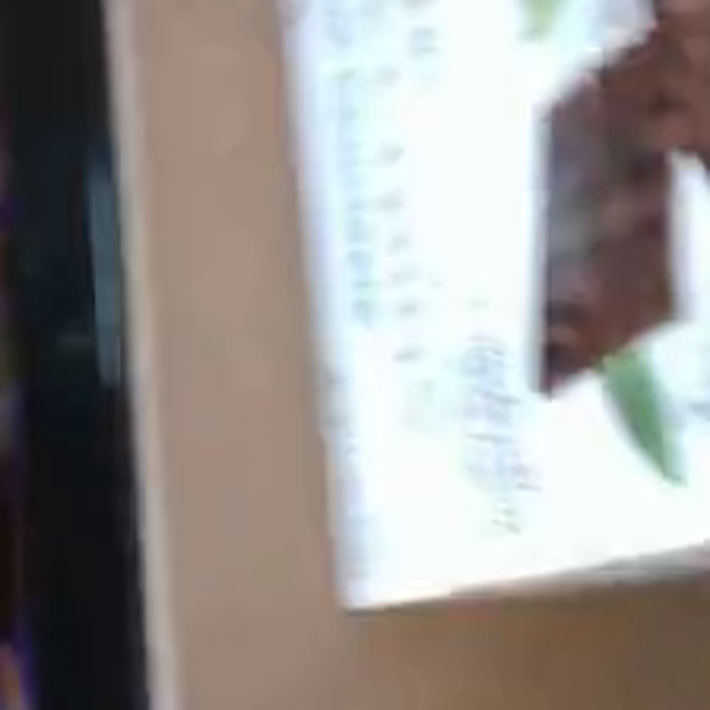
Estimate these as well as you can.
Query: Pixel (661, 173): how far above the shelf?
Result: about 10.1 centimeters
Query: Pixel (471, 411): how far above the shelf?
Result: about 5.0 centimeters
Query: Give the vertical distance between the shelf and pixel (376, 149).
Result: about 3.2 centimeters
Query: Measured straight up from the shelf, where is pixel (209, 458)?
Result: about 0.0 centimeters
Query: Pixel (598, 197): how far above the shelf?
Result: about 8.9 centimeters
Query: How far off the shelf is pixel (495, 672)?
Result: about 0.0 centimeters
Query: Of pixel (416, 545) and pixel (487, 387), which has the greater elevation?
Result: pixel (487, 387)
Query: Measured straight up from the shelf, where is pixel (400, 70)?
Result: about 4.2 centimeters
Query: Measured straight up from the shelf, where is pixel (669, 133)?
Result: about 10.4 centimeters
